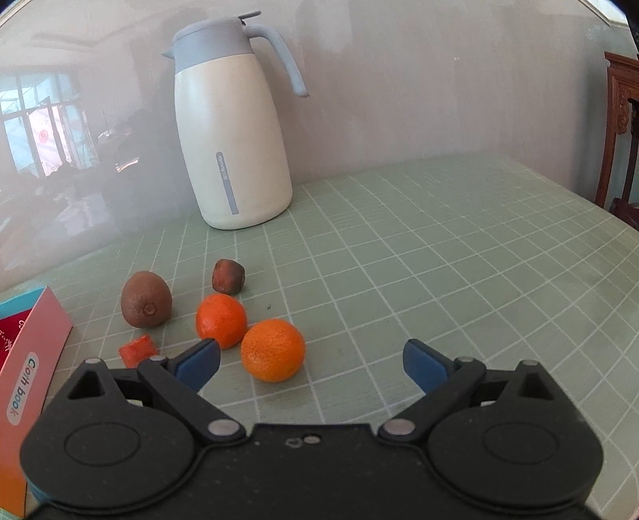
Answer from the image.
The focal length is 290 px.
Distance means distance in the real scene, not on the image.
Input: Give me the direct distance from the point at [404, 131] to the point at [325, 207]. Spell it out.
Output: two hundred twenty-nine millimetres
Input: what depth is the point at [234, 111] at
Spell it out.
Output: two hundred eighty millimetres
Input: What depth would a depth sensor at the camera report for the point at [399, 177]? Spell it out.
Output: four hundred fifteen millimetres
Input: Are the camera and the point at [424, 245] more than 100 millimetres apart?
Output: yes
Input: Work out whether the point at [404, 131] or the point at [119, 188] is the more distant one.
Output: the point at [404, 131]
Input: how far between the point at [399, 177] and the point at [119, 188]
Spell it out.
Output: four hundred thirty-nine millimetres
